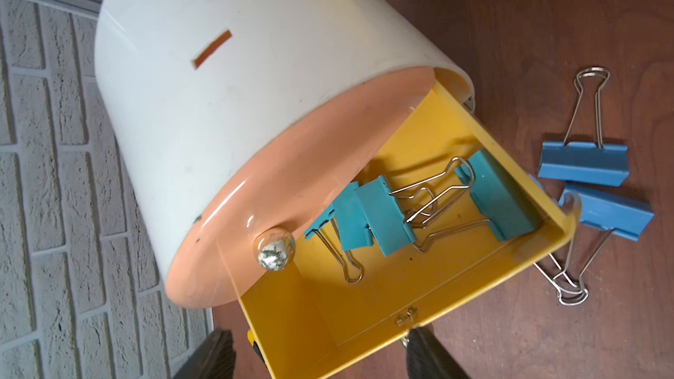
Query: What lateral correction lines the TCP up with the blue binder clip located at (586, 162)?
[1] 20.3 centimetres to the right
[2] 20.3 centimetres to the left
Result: 1
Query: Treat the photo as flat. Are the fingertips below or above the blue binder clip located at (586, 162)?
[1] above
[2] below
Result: 2
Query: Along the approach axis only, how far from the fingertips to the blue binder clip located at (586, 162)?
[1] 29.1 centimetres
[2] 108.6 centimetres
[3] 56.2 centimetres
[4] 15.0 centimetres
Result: 4
